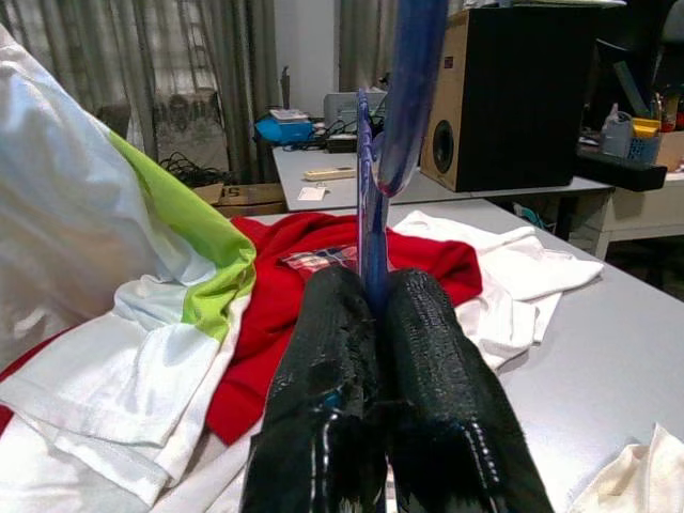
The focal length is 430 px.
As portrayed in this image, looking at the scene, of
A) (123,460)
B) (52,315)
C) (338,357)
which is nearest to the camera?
(338,357)

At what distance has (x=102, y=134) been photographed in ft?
0.946

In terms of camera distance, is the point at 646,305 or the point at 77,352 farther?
the point at 646,305

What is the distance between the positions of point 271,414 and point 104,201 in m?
0.301

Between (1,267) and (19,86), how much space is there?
13.0cm

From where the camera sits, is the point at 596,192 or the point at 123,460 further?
the point at 596,192

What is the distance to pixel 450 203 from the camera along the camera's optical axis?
85.2 centimetres

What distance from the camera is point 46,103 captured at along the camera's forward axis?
0.267 metres

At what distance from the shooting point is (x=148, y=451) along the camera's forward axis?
0.246 meters

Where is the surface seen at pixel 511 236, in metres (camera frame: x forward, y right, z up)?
(0.609, 0.239, 0.025)

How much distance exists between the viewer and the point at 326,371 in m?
0.061

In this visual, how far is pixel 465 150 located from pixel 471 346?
87.7 cm

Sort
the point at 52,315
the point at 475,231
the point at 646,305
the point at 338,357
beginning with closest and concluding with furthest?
the point at 338,357, the point at 52,315, the point at 646,305, the point at 475,231

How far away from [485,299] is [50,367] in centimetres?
37.4

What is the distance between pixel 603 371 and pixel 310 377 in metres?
0.401

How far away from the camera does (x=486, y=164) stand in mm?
897

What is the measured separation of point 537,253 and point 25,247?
1.816 ft

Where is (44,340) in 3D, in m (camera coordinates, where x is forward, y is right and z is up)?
(0.346, -0.239, -0.069)

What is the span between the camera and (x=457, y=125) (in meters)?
0.878

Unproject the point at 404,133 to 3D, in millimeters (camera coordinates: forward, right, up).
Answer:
(61, 9, 17)

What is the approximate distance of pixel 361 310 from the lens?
3.19 inches

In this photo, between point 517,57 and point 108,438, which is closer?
point 108,438

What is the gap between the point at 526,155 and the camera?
903 mm
